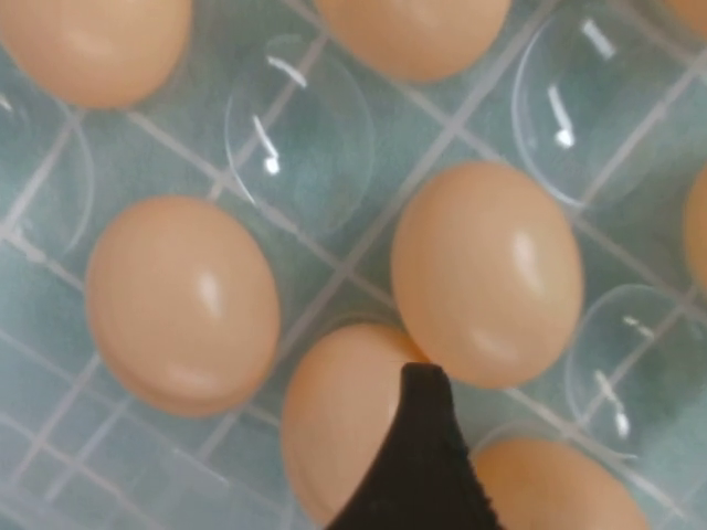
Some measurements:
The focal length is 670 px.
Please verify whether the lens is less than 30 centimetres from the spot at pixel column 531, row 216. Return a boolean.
true

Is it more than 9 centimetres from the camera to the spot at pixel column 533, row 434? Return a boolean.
true

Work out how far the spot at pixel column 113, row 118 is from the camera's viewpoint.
approximately 17.4 centimetres

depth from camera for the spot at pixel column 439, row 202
approximately 14.5 centimetres

